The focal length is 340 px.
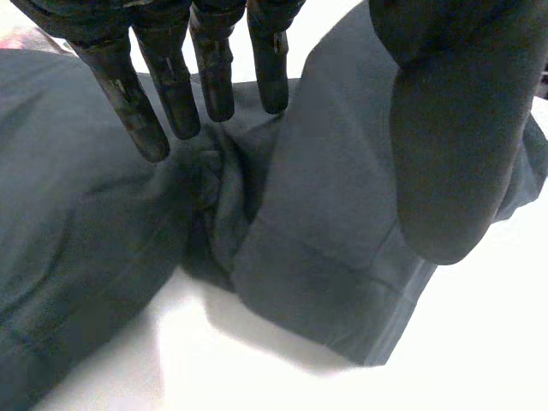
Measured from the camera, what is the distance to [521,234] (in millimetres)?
270
